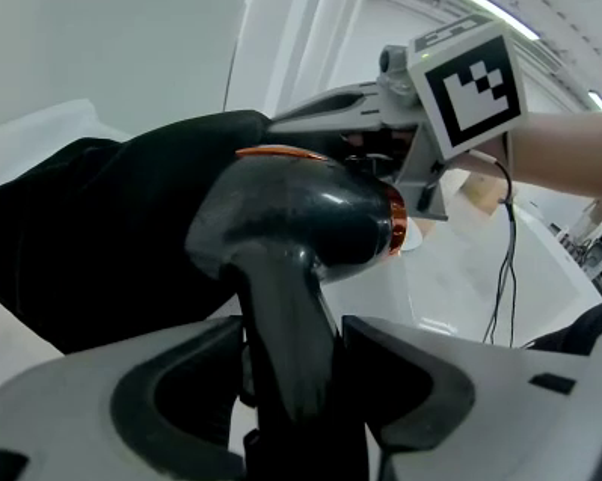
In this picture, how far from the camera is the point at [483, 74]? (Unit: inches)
3.3 in.
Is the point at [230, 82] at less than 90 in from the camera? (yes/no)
Yes.
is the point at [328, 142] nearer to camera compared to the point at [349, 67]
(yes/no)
Yes.
